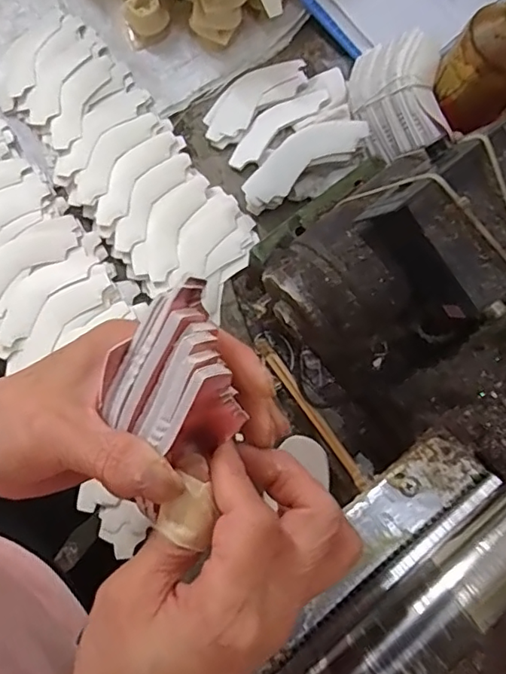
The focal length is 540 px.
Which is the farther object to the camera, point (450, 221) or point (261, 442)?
point (450, 221)

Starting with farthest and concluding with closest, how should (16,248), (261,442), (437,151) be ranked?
1. (16,248)
2. (437,151)
3. (261,442)

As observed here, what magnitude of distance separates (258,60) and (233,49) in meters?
0.030

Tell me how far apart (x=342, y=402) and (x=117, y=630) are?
348 mm

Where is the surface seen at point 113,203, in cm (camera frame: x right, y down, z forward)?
(-13.7, -13.1, 52.0)

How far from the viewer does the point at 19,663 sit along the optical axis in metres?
0.262

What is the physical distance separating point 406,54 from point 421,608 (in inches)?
17.68

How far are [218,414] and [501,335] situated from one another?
6.88 inches

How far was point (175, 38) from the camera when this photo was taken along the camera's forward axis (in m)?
0.572

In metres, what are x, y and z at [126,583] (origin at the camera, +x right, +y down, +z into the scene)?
(-0.044, 0.085, 0.195)

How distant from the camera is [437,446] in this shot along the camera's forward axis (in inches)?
12.04

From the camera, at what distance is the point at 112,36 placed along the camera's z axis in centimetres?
56.1

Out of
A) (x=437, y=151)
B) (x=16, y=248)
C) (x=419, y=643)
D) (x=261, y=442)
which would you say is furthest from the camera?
(x=16, y=248)

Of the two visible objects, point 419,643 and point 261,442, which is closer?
point 261,442

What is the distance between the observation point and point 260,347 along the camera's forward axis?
1.639 ft

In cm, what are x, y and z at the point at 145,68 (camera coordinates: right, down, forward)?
(-11.5, -28.8, 56.1)

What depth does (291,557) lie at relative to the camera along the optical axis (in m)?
0.204

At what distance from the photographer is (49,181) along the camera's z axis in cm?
53.1

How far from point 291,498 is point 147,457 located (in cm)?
5.8

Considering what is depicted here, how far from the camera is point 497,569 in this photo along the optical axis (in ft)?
0.834

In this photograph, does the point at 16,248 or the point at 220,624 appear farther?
the point at 16,248

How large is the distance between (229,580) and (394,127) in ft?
1.434

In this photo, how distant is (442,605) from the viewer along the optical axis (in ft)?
0.832
